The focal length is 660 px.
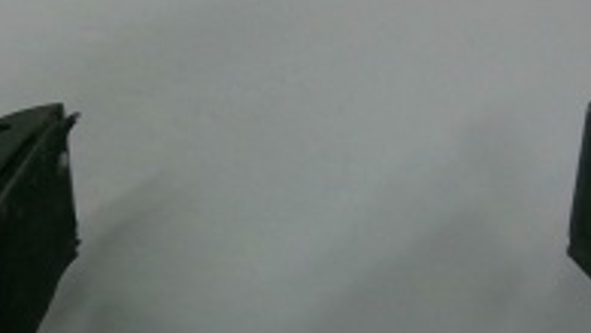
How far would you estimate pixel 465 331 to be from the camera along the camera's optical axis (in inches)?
4.47

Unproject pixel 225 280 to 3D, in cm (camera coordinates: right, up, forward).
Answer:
(-1.2, -1.9, 11.3)

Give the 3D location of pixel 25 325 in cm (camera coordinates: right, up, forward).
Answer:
(-3.1, -1.8, 7.7)

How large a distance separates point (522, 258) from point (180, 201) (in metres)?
0.061

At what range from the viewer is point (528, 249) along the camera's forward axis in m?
0.121

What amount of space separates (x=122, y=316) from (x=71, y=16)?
0.062m

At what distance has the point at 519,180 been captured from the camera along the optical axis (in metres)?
0.126

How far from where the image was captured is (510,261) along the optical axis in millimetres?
119

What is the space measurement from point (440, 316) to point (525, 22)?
0.222ft

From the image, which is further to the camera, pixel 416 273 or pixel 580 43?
pixel 580 43

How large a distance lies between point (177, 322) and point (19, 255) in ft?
0.131

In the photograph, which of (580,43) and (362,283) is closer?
(362,283)

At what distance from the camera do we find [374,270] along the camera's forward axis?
0.116 metres

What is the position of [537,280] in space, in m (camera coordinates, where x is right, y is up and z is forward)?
(0.042, -0.019, 0.118)

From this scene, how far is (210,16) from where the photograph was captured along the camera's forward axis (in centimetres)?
13.5

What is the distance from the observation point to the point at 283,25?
0.136 m

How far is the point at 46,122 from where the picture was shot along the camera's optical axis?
8.2cm

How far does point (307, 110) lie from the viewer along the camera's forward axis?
128mm

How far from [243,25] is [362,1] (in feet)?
0.087

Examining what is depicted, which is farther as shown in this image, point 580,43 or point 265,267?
point 580,43
